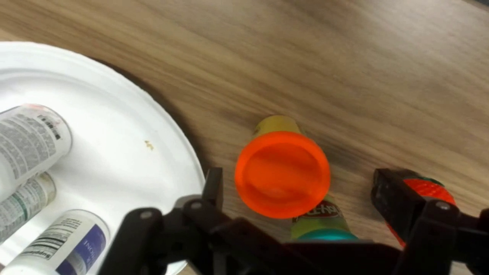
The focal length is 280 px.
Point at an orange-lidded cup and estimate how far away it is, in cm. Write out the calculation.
Pixel: (282, 176)
Edge pixels: (250, 141), (313, 208)
Span in the image = sqrt((313 - 250)^2 + (208 - 141)^2) = 92 px
Actual span: about 5.2 cm
Depth = focal length * actual span / span in the image = 280 * 5.2 / 92 = 15.8 cm
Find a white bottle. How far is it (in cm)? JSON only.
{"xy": [34, 130], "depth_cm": 18.1}
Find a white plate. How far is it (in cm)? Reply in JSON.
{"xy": [130, 168], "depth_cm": 21.8}
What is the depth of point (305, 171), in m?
0.15
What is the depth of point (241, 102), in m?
0.19
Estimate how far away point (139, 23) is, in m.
0.18
